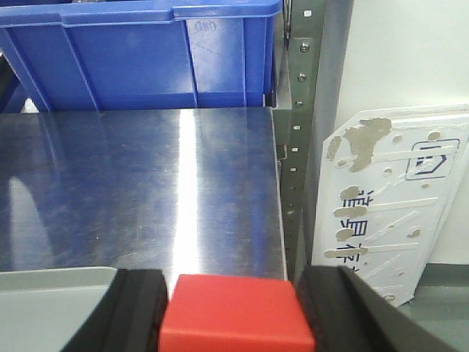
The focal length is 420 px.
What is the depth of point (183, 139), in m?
0.517
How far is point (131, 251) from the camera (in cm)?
39.3
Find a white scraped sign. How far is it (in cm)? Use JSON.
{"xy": [394, 163], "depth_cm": 88.3}
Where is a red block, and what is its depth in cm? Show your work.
Pixel: (237, 341)
Edge pixels: (160, 337), (313, 337)
Span in the image = 313 - 160 = 153 px
Actual span: about 3.2 cm
Depth = focal length * actual span / span in the image = 420 * 3.2 / 153 = 8.8 cm
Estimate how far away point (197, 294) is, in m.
0.102
